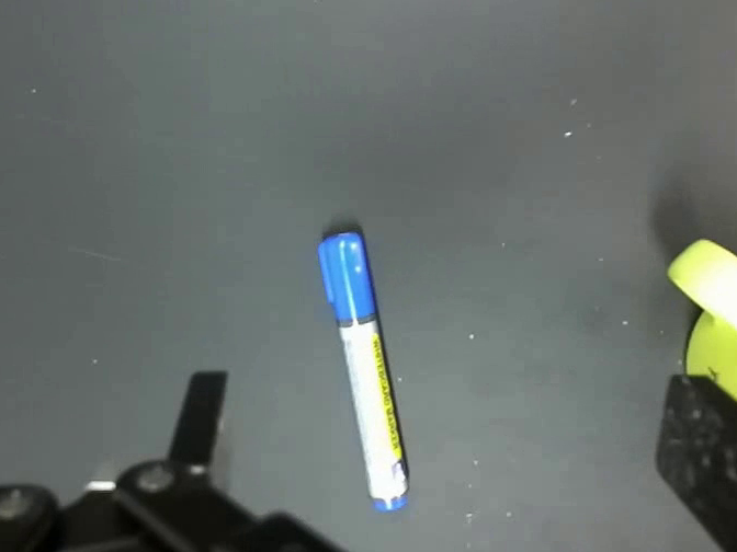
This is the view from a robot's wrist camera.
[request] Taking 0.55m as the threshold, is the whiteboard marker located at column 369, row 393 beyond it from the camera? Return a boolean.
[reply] False
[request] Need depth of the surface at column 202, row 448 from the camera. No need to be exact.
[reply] 0.12m.
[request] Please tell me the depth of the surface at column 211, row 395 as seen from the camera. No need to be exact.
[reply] 0.14m.
